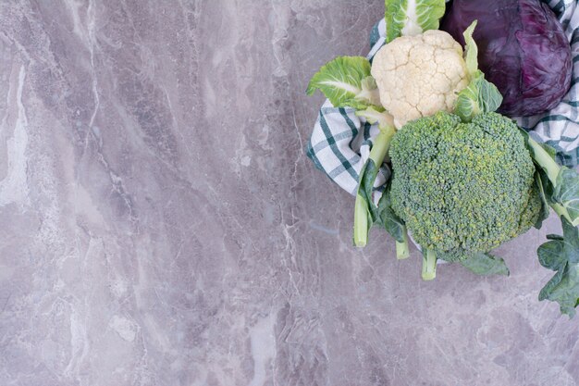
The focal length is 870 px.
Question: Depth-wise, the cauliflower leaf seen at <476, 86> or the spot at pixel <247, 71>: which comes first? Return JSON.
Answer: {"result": "cauliflower leaf seen at <476, 86>"}

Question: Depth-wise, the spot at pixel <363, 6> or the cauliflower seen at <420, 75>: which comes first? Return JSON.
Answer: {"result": "cauliflower seen at <420, 75>"}

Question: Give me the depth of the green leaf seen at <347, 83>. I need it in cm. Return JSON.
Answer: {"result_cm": 102.2}

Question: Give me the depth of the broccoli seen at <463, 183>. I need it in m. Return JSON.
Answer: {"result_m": 0.935}

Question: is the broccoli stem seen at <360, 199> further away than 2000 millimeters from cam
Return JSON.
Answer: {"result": false}

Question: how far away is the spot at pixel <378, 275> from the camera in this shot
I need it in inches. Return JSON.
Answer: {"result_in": 45.5}

